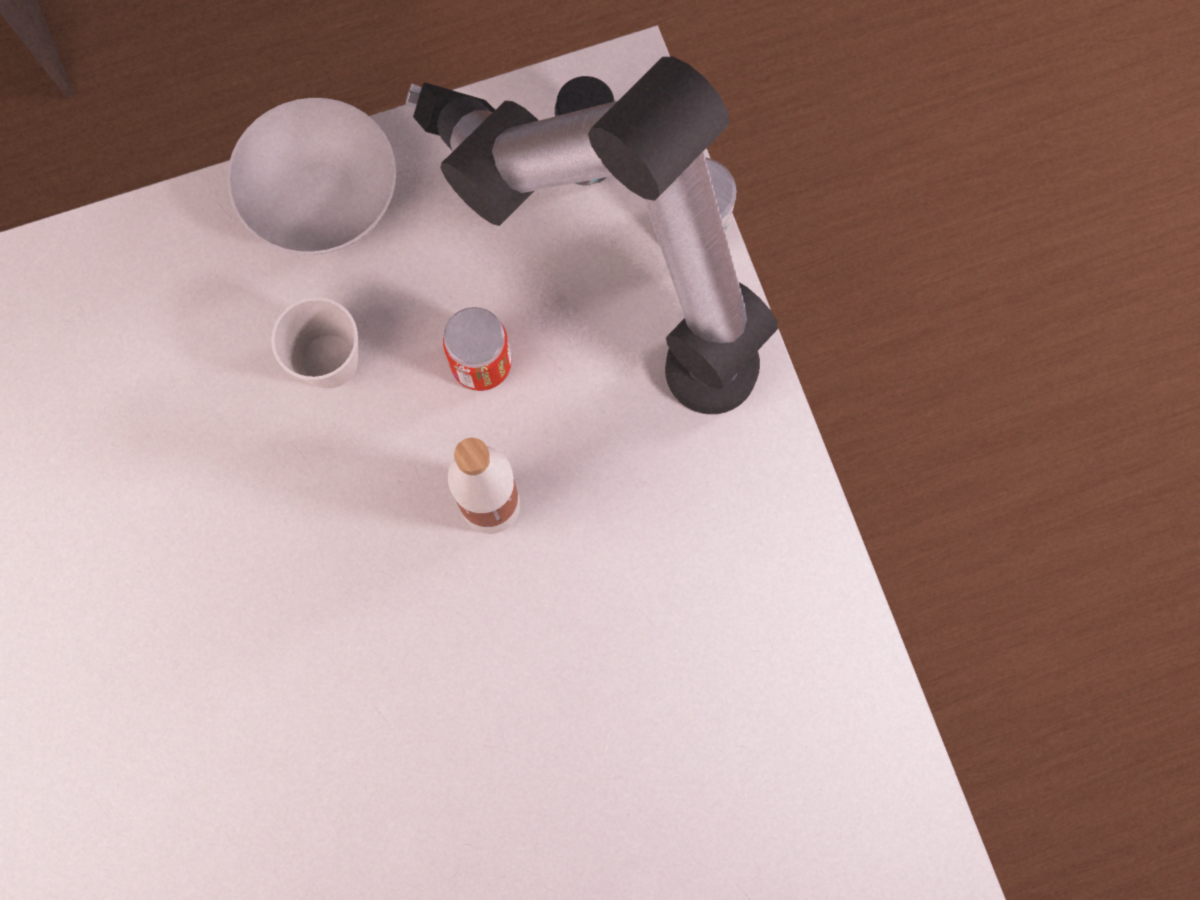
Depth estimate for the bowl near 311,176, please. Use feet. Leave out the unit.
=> 4.9
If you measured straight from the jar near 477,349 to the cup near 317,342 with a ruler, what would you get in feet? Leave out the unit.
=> 0.7
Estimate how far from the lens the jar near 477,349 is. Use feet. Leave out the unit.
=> 4.4
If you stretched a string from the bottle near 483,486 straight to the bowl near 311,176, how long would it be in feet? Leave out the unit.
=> 1.5
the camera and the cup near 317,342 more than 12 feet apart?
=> no
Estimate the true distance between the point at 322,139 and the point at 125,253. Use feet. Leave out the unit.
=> 0.8
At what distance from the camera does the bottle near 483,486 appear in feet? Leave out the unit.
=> 4.1
